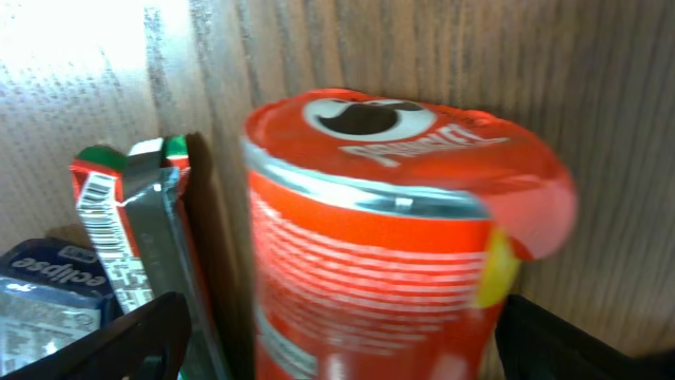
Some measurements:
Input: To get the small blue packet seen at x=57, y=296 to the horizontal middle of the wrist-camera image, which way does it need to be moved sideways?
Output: right
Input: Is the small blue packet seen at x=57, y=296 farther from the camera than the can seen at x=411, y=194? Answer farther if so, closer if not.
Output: farther
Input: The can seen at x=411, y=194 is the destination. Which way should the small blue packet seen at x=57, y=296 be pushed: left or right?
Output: right
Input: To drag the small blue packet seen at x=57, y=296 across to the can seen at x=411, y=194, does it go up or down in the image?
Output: up
